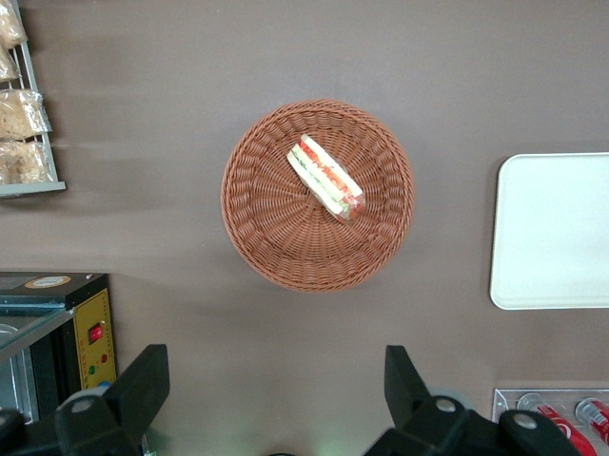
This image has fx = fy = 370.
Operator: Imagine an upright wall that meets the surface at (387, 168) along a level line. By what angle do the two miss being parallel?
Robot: About 30 degrees
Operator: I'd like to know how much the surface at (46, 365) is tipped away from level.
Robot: About 6 degrees
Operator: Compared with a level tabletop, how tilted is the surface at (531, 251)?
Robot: About 0 degrees
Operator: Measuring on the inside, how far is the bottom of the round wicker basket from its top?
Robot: About 0.05 metres
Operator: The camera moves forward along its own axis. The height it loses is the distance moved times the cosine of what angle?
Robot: About 10 degrees
